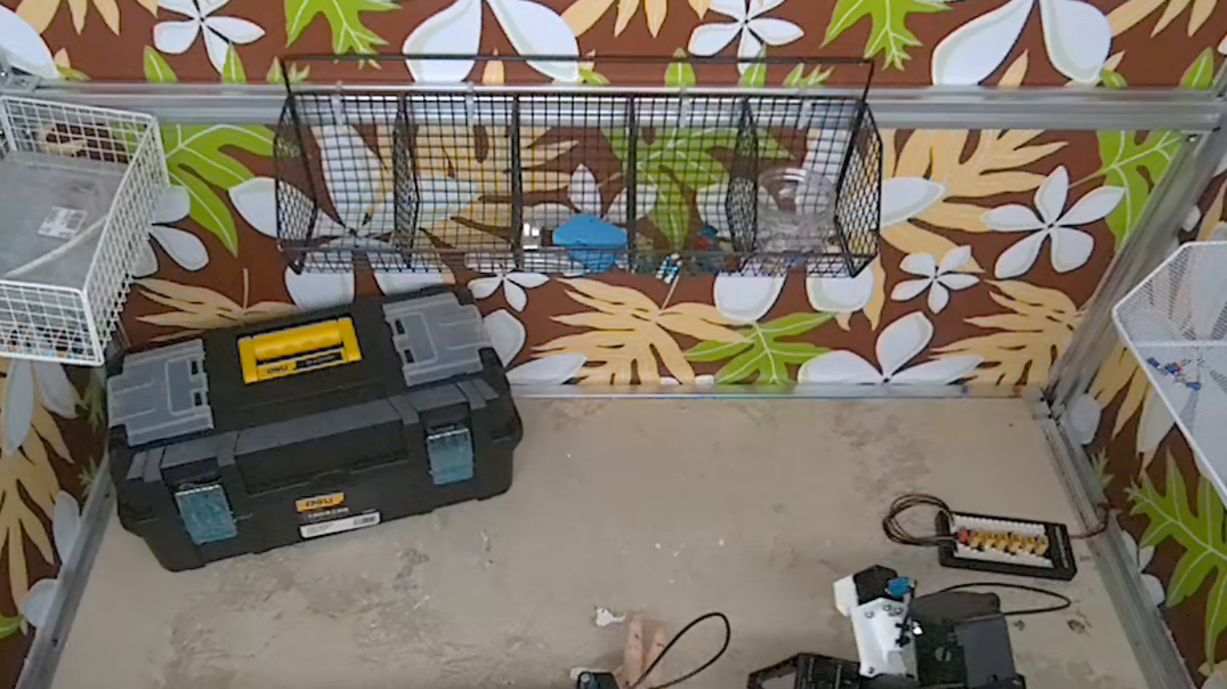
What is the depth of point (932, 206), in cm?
106.9
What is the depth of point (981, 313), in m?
1.172
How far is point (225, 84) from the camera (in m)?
0.950
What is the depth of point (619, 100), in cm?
93.3
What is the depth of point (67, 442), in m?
1.117
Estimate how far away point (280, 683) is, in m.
0.986
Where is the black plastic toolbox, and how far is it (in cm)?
(312, 424), 97.0 cm
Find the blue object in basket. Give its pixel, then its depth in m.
(595, 245), 0.954 m
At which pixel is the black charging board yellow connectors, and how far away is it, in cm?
(982, 542), 106.6 cm
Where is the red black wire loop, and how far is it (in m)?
(944, 534), 1.082 m
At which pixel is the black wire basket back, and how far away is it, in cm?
(474, 161), 99.9 cm
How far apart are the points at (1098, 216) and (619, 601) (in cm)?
68.1
